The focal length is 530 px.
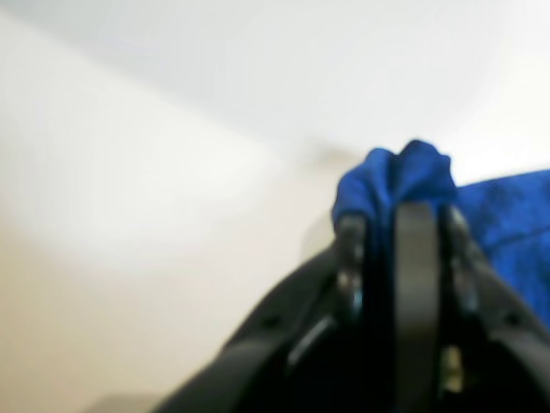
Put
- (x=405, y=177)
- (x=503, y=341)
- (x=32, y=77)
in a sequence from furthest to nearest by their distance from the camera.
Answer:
(x=32, y=77)
(x=405, y=177)
(x=503, y=341)

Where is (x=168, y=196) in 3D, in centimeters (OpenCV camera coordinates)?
(-2.5, -0.2, 14.0)

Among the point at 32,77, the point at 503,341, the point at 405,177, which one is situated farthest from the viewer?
the point at 32,77

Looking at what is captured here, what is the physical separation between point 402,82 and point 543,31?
0.04 metres

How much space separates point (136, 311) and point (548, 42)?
0.12m

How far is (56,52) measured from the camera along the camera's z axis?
161 mm

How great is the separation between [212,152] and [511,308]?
0.09 metres

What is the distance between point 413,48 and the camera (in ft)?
0.45

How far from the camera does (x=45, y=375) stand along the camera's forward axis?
0.437 ft

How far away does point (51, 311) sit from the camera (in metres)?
0.14

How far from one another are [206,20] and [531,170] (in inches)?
3.67

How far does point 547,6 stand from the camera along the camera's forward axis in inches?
5.19

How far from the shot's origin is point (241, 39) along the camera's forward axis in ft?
0.49

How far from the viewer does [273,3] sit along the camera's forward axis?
0.493ft

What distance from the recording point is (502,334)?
0.07m

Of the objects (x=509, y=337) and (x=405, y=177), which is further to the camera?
(x=405, y=177)

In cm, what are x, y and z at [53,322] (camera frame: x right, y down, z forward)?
(-5.1, 2.8, 13.7)

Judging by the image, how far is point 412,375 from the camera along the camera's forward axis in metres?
0.09

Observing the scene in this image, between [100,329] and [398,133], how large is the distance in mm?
85

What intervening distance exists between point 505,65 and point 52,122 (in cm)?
11.7

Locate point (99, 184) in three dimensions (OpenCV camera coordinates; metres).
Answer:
(-0.042, -0.005, 0.146)

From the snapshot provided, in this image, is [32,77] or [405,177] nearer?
[405,177]

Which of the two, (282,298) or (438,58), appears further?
(438,58)
